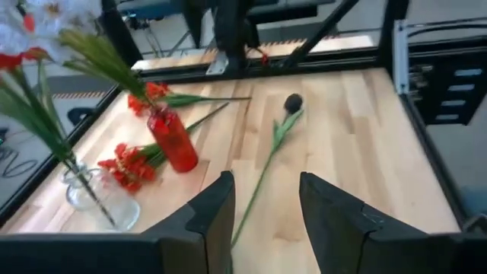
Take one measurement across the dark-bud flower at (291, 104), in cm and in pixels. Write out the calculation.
Real size ≈ 4.2 cm
Edges: (283, 108), (302, 99)
Size in pixels = √((302 − 283)² + (108 − 99)²) = 21 px
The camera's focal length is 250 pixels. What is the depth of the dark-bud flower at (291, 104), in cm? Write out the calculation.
Depth = focal length × real size / size in pixels = 250 × 4.2 / 21 = 50.0 cm
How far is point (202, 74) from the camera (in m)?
0.677
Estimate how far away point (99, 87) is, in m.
2.805
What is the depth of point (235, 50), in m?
0.620
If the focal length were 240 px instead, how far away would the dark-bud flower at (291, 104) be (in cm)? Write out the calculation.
Depth = focal length × real size / size in pixels = 240 × 4.2 / 21 = 48.0 cm
